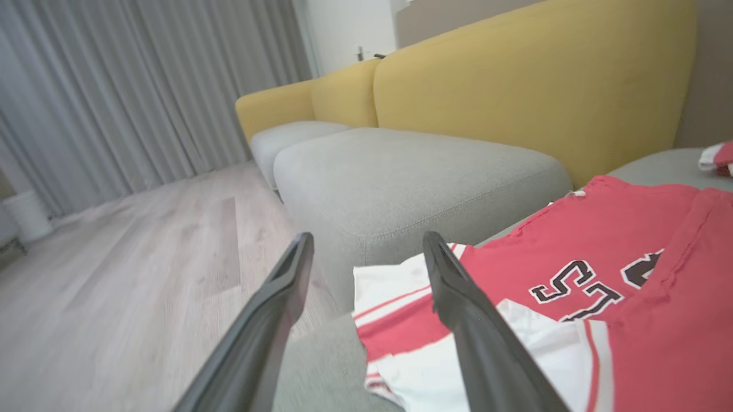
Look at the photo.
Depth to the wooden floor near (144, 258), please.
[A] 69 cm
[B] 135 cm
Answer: B
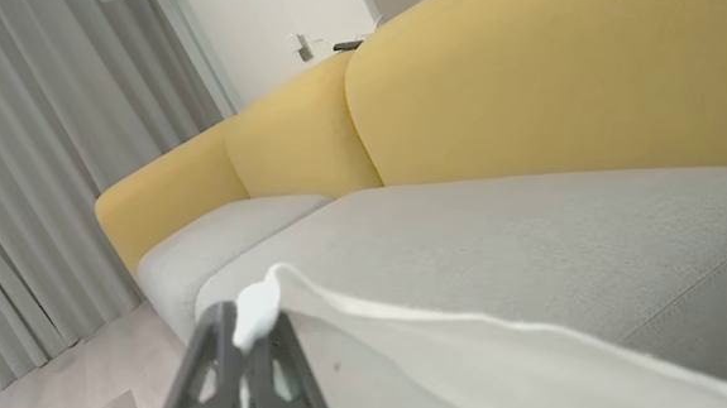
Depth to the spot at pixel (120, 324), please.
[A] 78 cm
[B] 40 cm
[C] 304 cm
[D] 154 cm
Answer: C
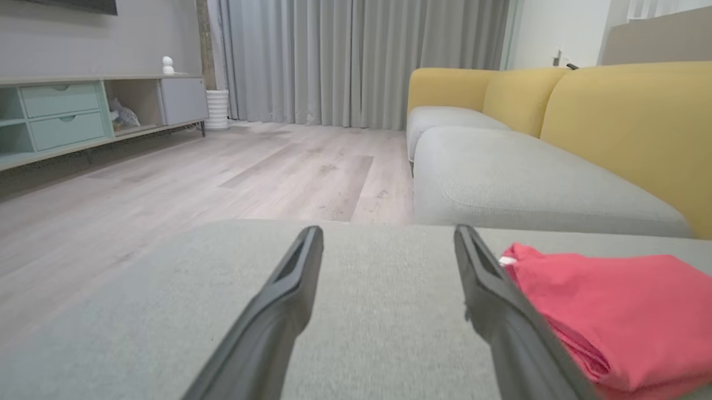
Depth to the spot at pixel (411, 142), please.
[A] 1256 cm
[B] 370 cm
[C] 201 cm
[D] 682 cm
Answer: C
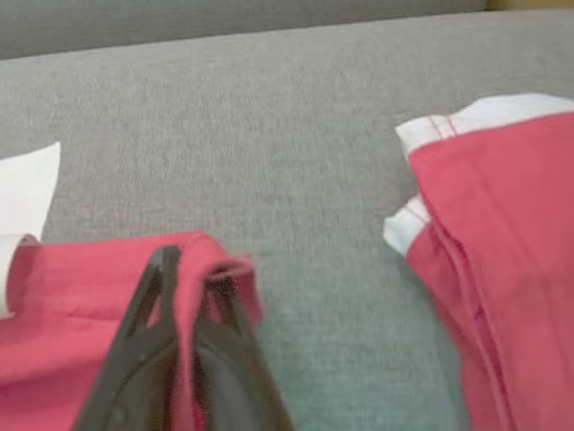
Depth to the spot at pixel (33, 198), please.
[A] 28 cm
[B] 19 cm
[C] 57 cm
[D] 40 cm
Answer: B
